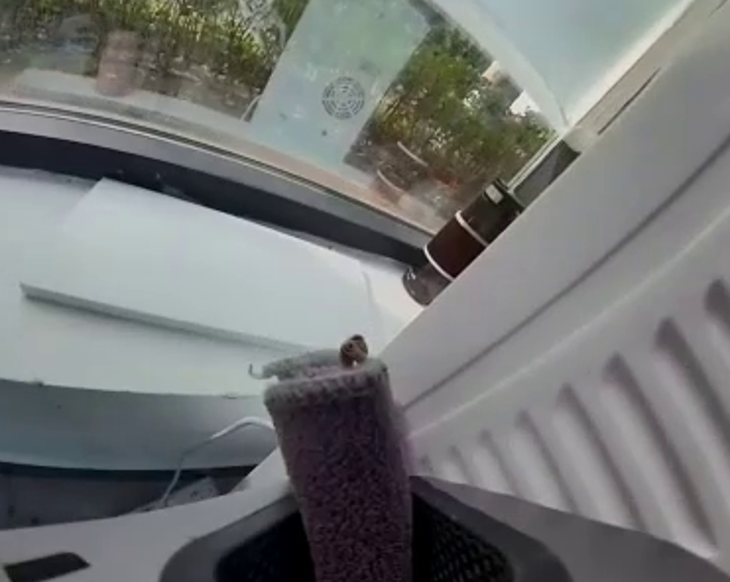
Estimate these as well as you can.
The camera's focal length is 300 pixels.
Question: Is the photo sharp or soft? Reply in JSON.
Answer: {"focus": "soft"}

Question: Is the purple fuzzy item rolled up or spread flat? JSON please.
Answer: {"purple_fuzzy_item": "rolled up"}

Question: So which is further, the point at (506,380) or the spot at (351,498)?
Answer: The point at (506,380) is the farther one.

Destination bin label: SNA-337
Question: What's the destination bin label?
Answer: The destination bin label is SNA-337.

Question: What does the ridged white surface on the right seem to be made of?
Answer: Moulded plastic

